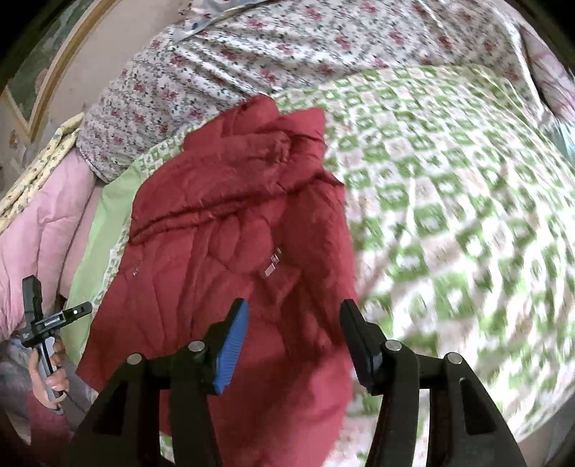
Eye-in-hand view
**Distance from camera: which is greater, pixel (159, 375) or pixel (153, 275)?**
pixel (153, 275)

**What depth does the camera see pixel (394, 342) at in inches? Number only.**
3

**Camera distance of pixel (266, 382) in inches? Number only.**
6

